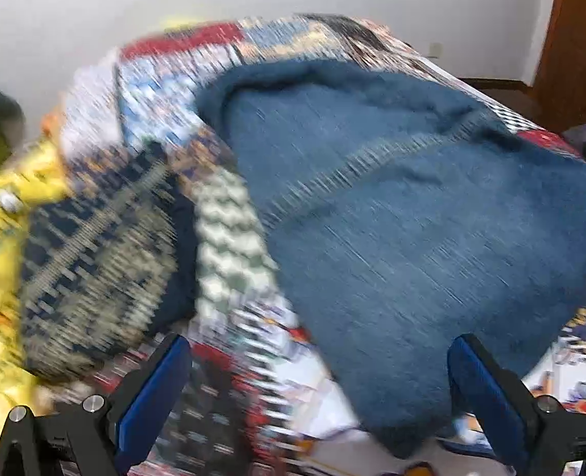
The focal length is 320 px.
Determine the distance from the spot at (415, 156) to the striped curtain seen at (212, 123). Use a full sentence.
This image doesn't seem to have a striped curtain in it.
Depth to the spot at (470, 39), please. Use a full sentence.
The distance between the lens and the spot at (470, 39) is 1324 mm.
Judging from the image, how far is the spot at (175, 238) from the patchwork bedspread seen at (228, 411)? Use a full sentence.
Measured in 3D, the distance from the spot at (175, 238) to the patchwork bedspread seen at (228, 411) is 148 mm.
